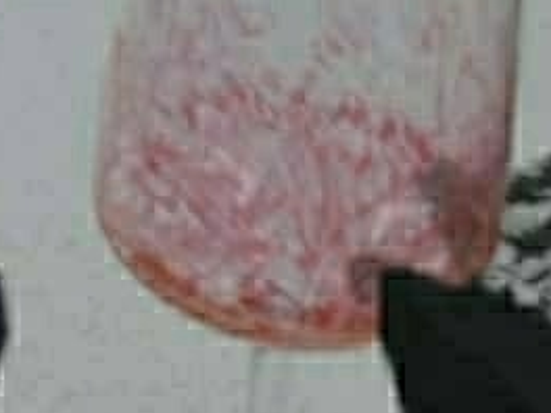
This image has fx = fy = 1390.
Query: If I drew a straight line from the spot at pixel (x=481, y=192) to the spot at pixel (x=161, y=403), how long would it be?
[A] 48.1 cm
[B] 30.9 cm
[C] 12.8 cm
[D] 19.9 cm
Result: D
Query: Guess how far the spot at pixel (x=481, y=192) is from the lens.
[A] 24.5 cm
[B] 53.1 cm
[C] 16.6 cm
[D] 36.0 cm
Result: A
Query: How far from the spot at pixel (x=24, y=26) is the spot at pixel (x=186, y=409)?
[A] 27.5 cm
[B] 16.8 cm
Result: A
